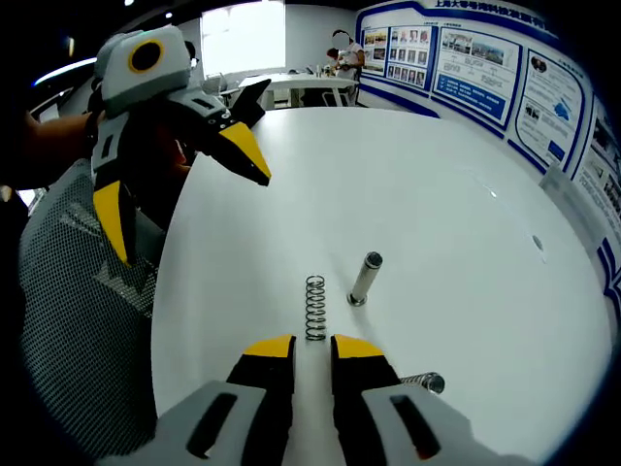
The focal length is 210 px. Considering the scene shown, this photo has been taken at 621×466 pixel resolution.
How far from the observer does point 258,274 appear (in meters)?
0.178

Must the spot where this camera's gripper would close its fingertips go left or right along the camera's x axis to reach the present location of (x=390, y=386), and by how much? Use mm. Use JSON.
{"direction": "right", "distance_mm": 21}

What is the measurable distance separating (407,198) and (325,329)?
205 mm

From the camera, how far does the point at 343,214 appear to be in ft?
0.760

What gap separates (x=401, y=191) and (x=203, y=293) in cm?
27.3

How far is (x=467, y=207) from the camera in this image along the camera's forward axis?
0.838 feet

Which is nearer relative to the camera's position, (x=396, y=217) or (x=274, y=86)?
(x=396, y=217)

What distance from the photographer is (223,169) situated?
0.304m

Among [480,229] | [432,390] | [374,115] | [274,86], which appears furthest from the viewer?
[274,86]

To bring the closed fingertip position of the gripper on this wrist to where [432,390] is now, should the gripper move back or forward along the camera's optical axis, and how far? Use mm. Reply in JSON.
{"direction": "back", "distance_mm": 59}

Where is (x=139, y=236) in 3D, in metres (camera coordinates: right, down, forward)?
(-0.209, -0.004, 0.178)

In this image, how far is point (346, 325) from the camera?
14.8cm

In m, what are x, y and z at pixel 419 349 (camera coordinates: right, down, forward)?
(0.085, 0.089, 0.131)

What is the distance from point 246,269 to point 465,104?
267.3 cm

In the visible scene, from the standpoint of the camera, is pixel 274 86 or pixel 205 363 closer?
pixel 205 363

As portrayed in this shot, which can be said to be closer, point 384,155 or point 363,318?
point 363,318

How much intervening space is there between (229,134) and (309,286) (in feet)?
0.438

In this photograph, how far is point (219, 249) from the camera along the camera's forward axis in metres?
0.195

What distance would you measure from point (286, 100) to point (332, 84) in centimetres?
269.3

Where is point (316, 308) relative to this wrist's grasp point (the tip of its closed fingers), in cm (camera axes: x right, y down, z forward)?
(-0.2, -0.7, 3.2)

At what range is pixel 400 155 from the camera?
1.144 feet

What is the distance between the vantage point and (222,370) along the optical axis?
120 millimetres

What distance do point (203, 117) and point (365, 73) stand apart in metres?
4.552

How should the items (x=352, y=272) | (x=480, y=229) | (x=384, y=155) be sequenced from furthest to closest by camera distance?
(x=384, y=155)
(x=480, y=229)
(x=352, y=272)

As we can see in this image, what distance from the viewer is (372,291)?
0.168 meters

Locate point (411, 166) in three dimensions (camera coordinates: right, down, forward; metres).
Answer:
(0.176, -0.132, 0.324)

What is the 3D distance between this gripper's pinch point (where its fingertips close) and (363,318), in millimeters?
44
